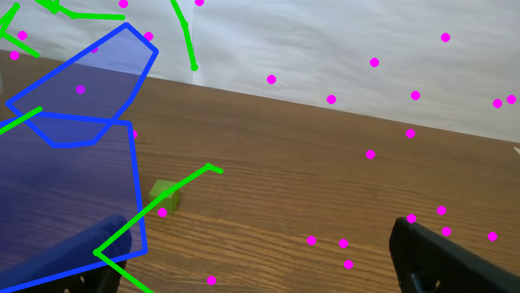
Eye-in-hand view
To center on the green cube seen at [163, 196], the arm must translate left.
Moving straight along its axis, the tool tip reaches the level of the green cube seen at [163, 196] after 16.6 cm.
